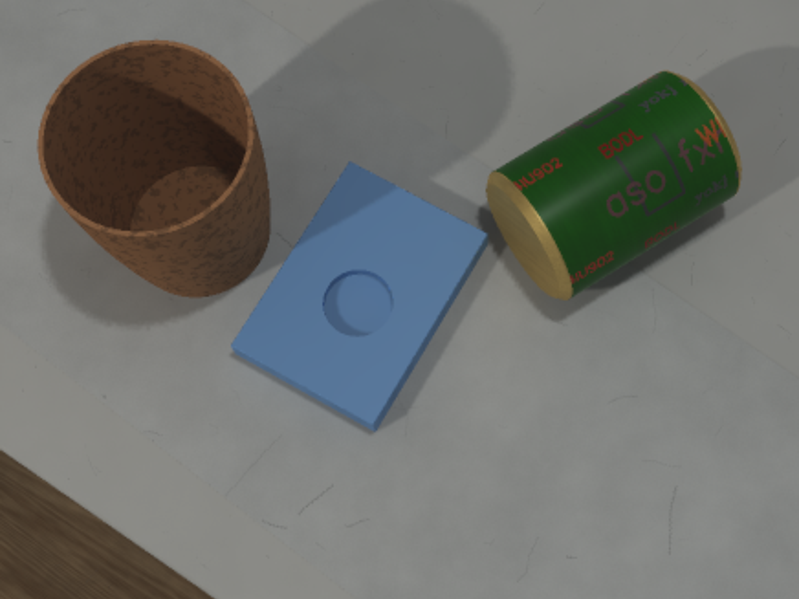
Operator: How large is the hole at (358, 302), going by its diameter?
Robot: Around 0.036 m.
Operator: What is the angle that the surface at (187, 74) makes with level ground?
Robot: Around 88°.
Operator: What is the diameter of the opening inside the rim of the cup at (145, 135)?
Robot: Around 0.091 m.
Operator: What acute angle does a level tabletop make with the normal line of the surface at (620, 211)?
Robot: Around 54°.
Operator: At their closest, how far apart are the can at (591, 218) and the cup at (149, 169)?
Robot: Around 0.108 m.
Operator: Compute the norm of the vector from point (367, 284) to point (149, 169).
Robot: Around 0.131 m.
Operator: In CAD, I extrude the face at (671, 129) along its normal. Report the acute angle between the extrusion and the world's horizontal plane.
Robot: Around 87°.
